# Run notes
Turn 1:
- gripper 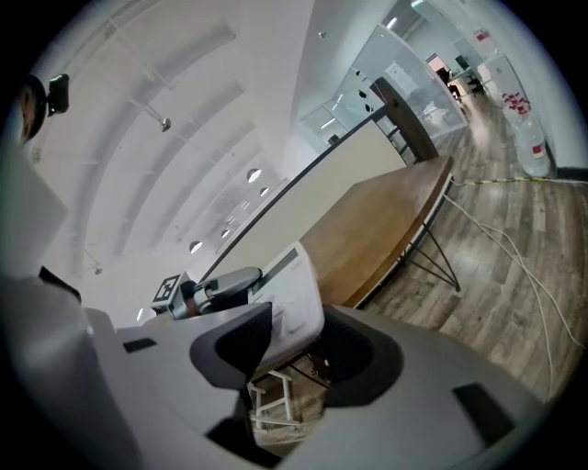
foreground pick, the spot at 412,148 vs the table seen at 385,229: the table seen at 385,229
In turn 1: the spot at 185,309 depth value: 0.14 m
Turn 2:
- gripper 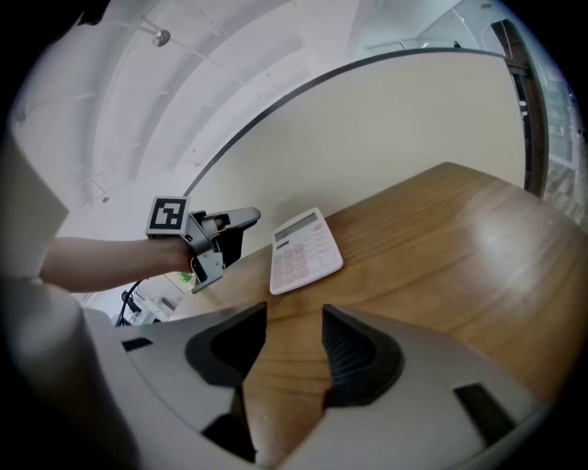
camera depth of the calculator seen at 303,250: 0.23 m
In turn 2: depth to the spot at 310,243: 0.23 m
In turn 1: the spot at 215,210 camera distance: 4.94 m
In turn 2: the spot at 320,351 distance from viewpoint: 0.11 m
